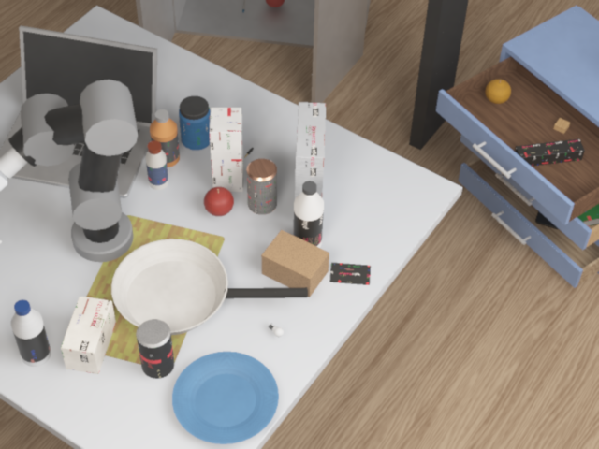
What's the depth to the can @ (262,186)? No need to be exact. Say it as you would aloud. two hundred forty-six centimetres
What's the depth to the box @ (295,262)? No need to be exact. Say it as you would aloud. two hundred thirty-seven centimetres
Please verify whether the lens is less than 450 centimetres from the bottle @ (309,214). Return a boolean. true
